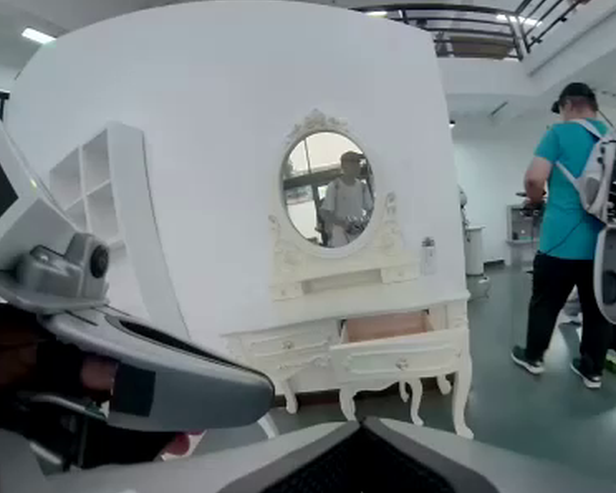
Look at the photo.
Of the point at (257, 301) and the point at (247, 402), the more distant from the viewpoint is the point at (257, 301).
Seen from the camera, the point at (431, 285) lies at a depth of 91.8 centimetres.
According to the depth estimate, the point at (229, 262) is 139.6 centimetres from the camera.
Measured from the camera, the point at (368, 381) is 63.9 centimetres away.
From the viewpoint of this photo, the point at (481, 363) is 129.8 centimetres away.
